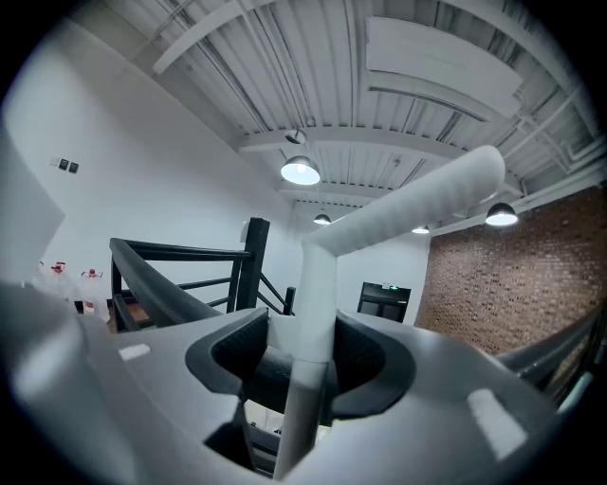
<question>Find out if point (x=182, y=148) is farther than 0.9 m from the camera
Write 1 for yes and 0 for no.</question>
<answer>1</answer>
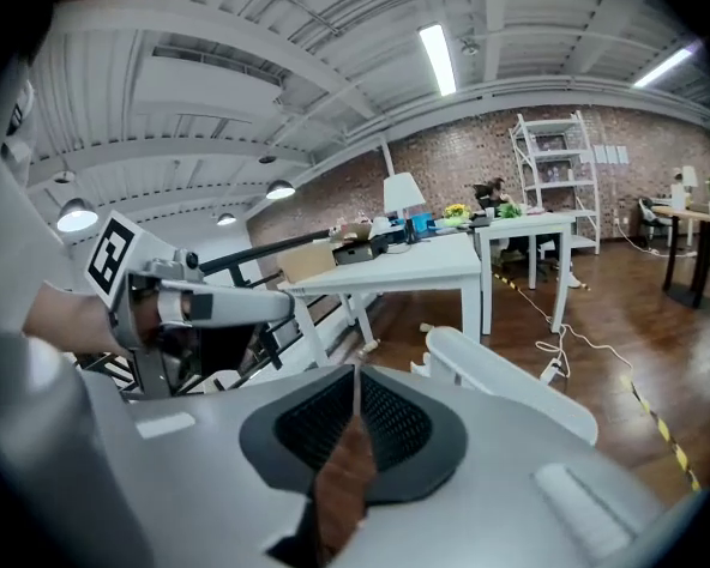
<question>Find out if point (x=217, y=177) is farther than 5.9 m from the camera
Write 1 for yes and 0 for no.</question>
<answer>0</answer>
